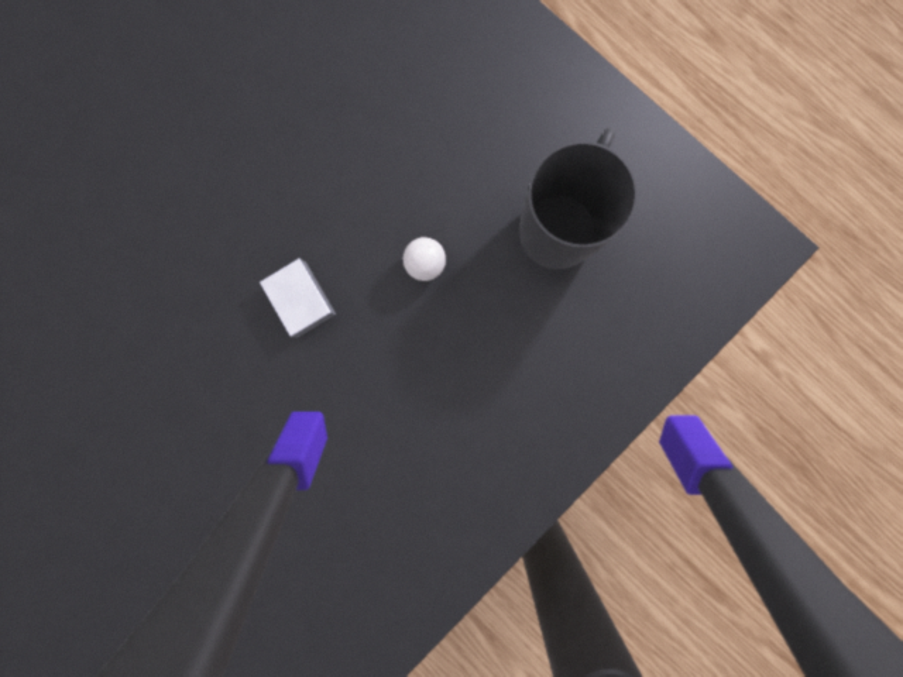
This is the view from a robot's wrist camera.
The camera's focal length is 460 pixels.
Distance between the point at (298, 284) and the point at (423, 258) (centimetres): 13
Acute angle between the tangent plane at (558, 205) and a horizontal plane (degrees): 0
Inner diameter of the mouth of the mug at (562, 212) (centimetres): 8
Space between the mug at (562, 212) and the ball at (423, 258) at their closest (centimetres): 8
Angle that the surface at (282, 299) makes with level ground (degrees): 0
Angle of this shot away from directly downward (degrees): 4
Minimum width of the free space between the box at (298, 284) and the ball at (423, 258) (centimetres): 9
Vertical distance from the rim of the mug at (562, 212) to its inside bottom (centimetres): 11
